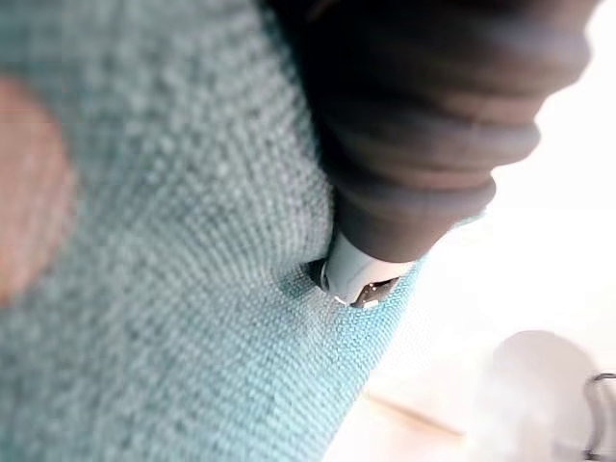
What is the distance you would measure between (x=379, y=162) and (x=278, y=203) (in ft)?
0.080

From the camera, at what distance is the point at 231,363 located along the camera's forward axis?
0.092m

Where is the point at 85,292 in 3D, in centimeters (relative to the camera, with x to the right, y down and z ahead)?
(-4.9, 1.2, 6.3)

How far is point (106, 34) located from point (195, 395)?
0.092 meters

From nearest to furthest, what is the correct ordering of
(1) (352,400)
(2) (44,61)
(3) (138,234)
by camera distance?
(2) (44,61), (3) (138,234), (1) (352,400)

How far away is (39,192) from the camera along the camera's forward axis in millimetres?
46

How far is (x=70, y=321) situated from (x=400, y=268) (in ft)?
0.252

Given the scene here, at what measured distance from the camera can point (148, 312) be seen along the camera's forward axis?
0.232ft

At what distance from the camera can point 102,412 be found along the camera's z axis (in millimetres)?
69

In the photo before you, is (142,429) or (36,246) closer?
(36,246)

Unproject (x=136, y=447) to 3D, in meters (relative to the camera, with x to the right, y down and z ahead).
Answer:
(-0.045, 0.053, 0.074)

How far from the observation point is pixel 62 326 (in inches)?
2.38

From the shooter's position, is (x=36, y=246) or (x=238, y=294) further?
(x=238, y=294)

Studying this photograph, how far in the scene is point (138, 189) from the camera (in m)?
0.061

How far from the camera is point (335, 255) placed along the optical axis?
0.262 ft

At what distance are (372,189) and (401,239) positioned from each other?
1.5 centimetres

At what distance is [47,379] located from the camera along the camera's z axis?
0.196 ft

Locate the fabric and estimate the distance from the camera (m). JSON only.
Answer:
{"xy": [172, 242], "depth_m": 0.059}
